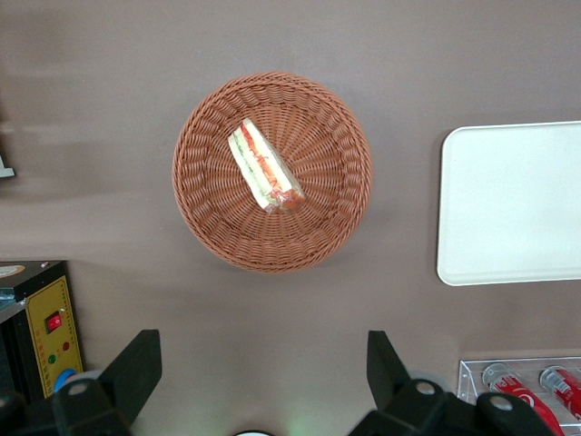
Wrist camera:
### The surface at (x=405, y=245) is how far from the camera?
599 mm

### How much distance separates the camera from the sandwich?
470 mm

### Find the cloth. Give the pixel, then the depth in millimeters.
cloth not found

